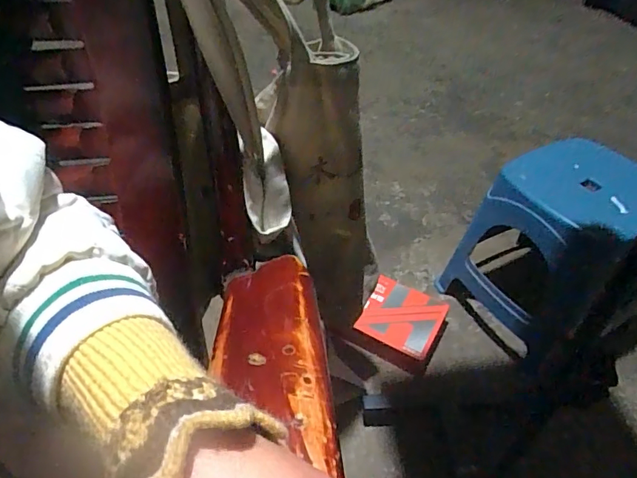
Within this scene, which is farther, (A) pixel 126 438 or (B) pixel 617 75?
(B) pixel 617 75

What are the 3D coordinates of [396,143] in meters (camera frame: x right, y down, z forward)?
(0.258, -0.316, 1.524)

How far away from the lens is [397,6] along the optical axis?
2383 mm

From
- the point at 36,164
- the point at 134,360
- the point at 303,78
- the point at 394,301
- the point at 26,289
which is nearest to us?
the point at 134,360

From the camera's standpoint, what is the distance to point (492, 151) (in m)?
1.44

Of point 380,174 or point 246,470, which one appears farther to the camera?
point 380,174

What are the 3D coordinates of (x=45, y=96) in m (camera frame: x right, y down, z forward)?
(-0.238, -0.124, 0.401)

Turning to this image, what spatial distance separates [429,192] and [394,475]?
77.8 cm

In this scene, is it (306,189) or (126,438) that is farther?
(306,189)

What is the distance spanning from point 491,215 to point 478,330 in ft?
0.84

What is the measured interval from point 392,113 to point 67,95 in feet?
4.58

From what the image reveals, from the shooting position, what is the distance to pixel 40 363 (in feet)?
0.68

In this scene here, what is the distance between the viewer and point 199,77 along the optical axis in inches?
15.25

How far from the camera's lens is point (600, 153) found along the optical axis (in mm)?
820

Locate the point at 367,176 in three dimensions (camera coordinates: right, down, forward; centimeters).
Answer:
(14.4, -18.3, 135.9)

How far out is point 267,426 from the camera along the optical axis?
0.19 metres

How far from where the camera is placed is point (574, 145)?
845 mm

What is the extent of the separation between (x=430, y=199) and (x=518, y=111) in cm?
62.9

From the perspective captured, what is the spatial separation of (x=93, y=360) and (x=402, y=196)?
1157 millimetres

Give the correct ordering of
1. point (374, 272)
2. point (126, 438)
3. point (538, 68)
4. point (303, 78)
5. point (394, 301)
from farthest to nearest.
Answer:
point (538, 68)
point (394, 301)
point (374, 272)
point (303, 78)
point (126, 438)

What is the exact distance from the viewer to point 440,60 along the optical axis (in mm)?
1930

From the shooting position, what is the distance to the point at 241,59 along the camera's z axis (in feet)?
1.19

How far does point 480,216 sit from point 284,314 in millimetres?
588
